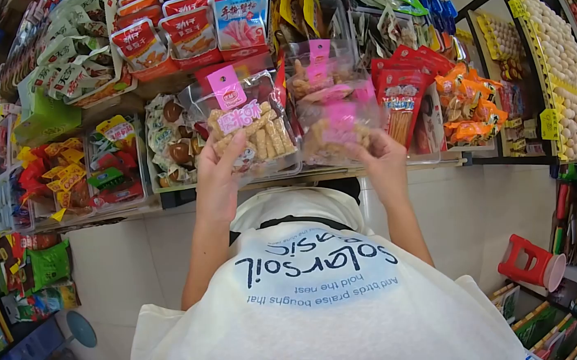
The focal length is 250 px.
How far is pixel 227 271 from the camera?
26.2 cm

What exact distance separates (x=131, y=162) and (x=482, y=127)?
2.415ft

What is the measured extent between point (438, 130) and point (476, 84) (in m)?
0.14

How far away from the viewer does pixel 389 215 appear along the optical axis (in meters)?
0.37

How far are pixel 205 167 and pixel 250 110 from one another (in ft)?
0.30

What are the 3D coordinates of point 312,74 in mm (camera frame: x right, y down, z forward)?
(39, -180, 402)

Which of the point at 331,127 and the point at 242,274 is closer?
the point at 242,274

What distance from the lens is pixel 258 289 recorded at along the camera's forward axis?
229 millimetres

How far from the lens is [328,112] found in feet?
1.14

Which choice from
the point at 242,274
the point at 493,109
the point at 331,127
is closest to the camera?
the point at 242,274

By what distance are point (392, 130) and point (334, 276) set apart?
0.38 m

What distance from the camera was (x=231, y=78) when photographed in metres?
0.30

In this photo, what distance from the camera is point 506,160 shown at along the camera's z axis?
1023 mm

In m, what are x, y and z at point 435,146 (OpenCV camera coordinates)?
(0.331, -0.083, 0.502)

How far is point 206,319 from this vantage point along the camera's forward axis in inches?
8.41

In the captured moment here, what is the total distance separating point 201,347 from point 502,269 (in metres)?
2.52

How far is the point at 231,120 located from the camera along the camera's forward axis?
302 millimetres

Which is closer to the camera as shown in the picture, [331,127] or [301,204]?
[331,127]

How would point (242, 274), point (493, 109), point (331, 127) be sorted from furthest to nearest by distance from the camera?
point (493, 109)
point (331, 127)
point (242, 274)

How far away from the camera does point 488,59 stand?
99.2cm

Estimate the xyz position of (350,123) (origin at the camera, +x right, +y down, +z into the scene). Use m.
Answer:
(0.087, -0.081, 0.343)

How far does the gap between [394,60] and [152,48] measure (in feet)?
1.37
